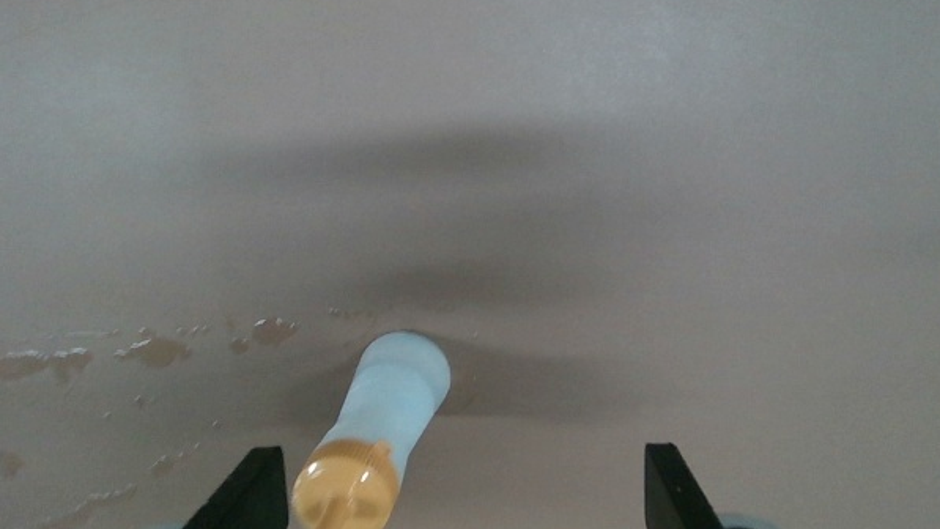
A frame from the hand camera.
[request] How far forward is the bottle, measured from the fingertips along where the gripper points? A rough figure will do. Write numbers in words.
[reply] one hundred fifty-four millimetres
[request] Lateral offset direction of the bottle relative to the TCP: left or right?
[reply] left
